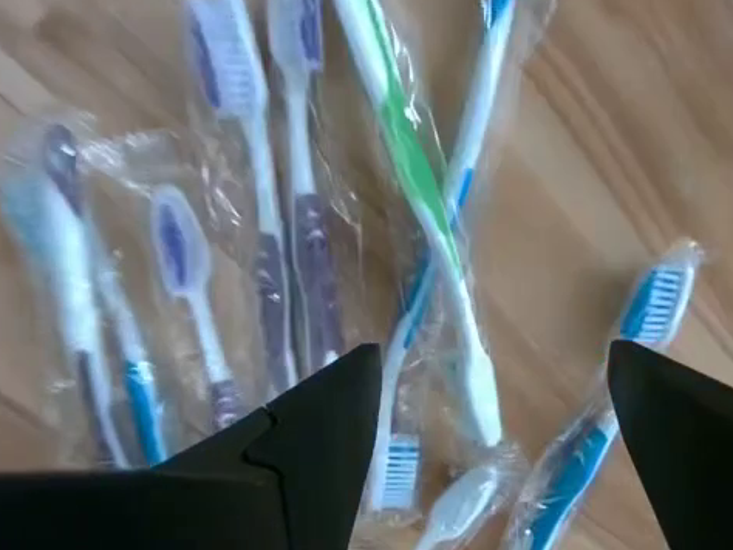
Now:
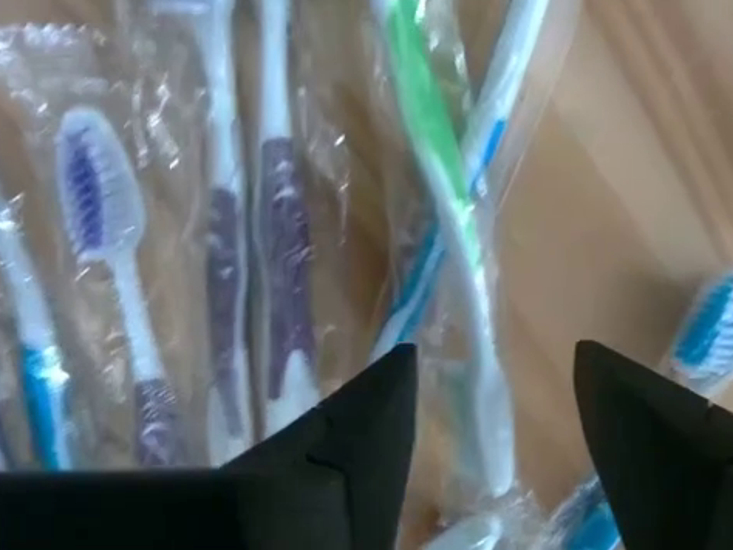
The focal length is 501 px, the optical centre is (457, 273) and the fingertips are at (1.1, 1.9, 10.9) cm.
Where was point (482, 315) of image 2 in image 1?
[467, 312]
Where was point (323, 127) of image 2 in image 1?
[340, 185]
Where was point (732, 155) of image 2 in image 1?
[649, 176]
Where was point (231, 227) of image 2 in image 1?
[276, 262]
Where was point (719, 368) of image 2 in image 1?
[649, 339]
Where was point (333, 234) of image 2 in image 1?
[353, 262]
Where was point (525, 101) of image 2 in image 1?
[486, 155]
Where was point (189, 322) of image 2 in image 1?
[252, 335]
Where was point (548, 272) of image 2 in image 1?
[517, 276]
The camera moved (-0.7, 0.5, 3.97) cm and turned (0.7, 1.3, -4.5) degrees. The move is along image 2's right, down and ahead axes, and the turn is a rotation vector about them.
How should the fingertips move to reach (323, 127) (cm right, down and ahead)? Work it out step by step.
Match in image 1: (340, 185)
Lens distortion: small
Without the rotation = (340, 185) rotated by (-0.7, -1.3, 4.5) degrees = (335, 181)
Disparity in y = 181 - 127 = 54 px
Pixels from centre = 181 - 273 = -92 px
Depth = (focal length · move down - pixels from centre · move ahead) / disparity = (501 · 0.5 - (-92) · 3.97) / 54 = (250.5 - (-365.24)) / 54 = 615.74 / 54 = 11.4 cm
Right of the camera = (x - centre x) · depth / focal length = (323 - 457) · 11.4 / 501 = -3.0 cm
Down from the camera = (y - centre y) · depth / focal length = (127 - 273) · 11.4 / 501 = -3.3 cm
Offset = (right, down, depth) - fingertips = (-3.0, -3.3, 11.4) - (1.1, 1.9, 10.9) = (-4.1, -5.2, 0.5) cm
Between the fingers? no
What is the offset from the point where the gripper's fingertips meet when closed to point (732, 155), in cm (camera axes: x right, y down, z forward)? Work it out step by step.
Match in image 1: (649, 176)
Lens distortion: small
Without the rotation = (649, 176) rotated by (-0.7, -1.3, 4.5) degrees = (642, 198)
Disparity in x = 642 - 732 = -90 px
Pixels from centre = 642 - 457 = 185 px
Depth = (focal length · move right - pixels from centre · move ahead) / disparity = (501 · (-0.7) - 185 · 3.97) / (-90) = (-350.7 - 734.45) / (-90) = -1085.15 / (-90) = 12.1 cm
Right of the camera = (x - centre x) · depth / focal length = (732 - 457) · 12.1 / 501 = 6.6 cm
Down from the camera = (y - centre y) · depth / focal length = (155 - 273) · 12.1 / 501 = -2.8 cm
Offset = (right, down, depth) - fingertips = (6.6, -2.8, 12.1) - (1.1, 1.9, 10.9) = (5.5, -4.7, 1.2) cm
Between the fingers? no
